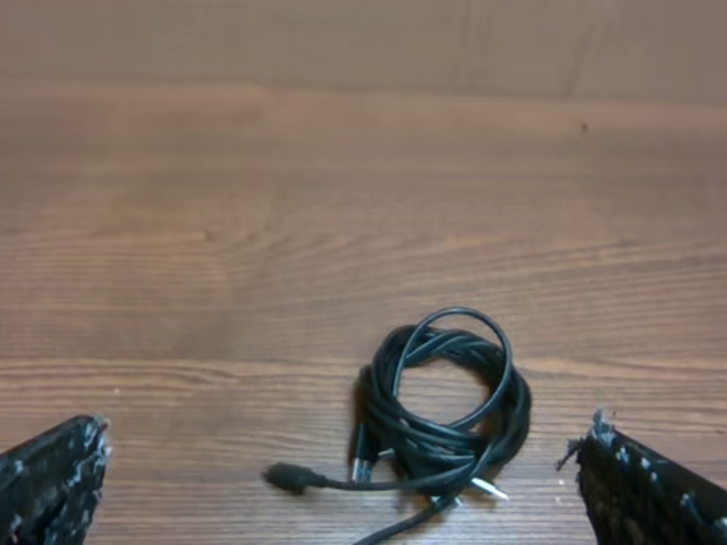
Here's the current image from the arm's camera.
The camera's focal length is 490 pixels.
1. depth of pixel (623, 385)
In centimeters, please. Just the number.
33.5
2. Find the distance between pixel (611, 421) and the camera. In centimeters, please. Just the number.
31.6
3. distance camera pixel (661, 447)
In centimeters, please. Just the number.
30.7
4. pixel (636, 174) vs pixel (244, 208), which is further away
pixel (636, 174)
